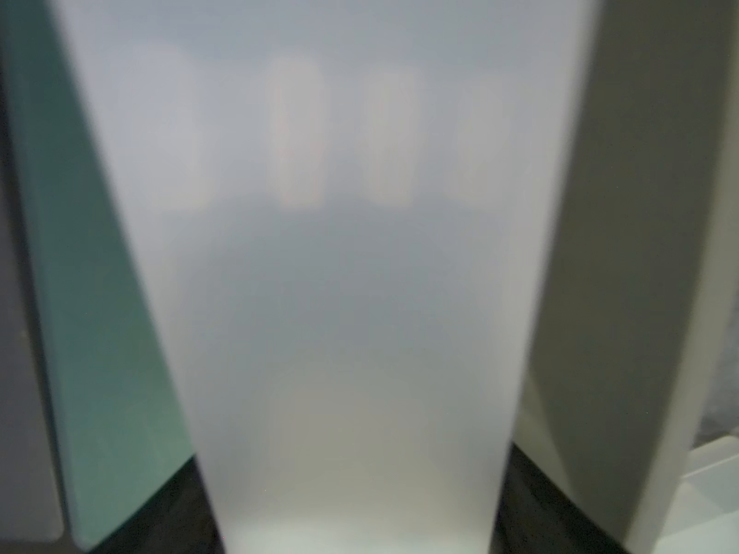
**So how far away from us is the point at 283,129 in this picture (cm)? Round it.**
4 cm

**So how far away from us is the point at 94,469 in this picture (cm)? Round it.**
13 cm

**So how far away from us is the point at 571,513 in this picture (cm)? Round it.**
7 cm

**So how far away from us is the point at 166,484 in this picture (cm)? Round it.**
7 cm

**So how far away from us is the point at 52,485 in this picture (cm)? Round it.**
13 cm

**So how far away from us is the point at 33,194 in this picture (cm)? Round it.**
11 cm

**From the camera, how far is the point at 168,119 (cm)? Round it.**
4 cm

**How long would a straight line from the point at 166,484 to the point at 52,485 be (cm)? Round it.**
13 cm

